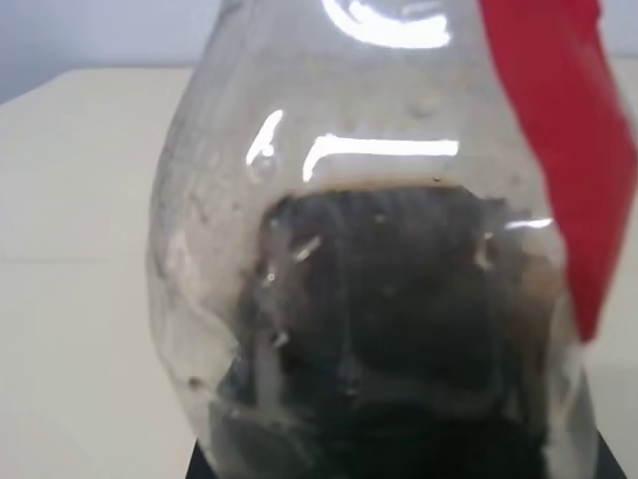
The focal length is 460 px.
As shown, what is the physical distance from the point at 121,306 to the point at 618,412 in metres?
0.235

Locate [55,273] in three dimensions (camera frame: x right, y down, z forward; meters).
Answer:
(-0.155, 0.020, 0.275)

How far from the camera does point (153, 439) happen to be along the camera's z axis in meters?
0.178

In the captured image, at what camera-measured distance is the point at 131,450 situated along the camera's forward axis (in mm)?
174

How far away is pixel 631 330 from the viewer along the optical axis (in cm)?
20.9

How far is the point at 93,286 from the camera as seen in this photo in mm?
262

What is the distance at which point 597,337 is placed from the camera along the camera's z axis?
0.681 feet

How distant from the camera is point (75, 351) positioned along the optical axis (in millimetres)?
221

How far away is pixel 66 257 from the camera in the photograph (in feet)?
0.949

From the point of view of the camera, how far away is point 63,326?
23.7 cm

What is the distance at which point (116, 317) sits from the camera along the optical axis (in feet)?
0.781

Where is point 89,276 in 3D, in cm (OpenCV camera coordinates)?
(-13.3, 2.2, 27.0)

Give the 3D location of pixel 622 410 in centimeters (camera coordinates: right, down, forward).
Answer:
(11.9, 6.7, 17.4)
